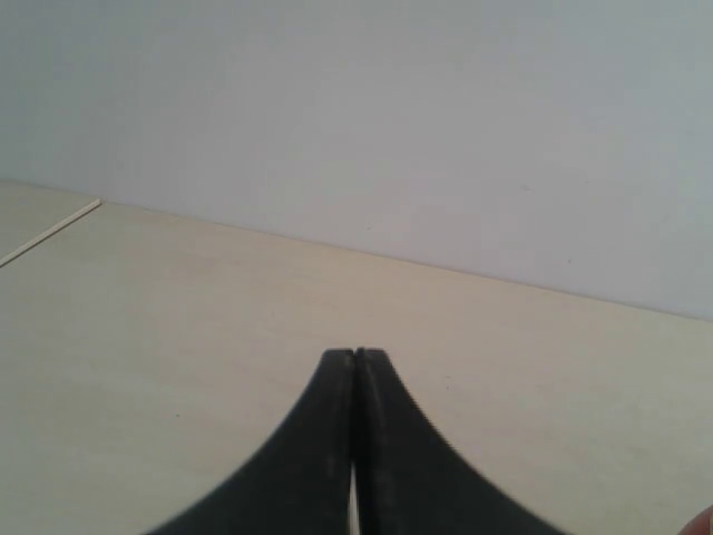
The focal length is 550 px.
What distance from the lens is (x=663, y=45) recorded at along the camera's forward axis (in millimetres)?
560

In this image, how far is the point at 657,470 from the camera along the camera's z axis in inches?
16.62

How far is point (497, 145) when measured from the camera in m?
0.622

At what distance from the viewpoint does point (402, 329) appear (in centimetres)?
54.5

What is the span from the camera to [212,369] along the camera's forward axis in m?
0.443

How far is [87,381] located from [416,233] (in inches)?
15.86

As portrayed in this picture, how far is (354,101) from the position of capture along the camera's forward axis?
0.614 meters

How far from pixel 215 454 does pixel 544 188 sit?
462 millimetres

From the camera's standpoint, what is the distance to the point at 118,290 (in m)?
0.526

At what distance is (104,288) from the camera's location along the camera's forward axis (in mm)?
526

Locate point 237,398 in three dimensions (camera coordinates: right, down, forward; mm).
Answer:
(-88, 118, 417)

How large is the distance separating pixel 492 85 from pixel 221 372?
40.4 cm

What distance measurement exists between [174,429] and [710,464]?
1.358 feet

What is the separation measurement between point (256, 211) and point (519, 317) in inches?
13.34

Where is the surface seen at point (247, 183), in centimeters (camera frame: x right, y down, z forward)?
(-13.1, -7.3, 67.3)

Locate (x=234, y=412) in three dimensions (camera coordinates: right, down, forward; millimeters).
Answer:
(-88, 124, 403)

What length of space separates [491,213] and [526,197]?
43mm

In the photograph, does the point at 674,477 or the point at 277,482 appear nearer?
the point at 277,482

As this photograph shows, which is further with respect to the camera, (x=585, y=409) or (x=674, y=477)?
(x=585, y=409)

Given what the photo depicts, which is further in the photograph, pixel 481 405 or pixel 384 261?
pixel 384 261

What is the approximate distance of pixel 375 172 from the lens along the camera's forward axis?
0.650m

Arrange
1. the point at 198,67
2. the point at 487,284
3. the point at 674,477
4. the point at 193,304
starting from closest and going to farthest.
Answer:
the point at 674,477
the point at 193,304
the point at 198,67
the point at 487,284

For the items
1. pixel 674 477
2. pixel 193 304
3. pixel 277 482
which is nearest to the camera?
pixel 277 482
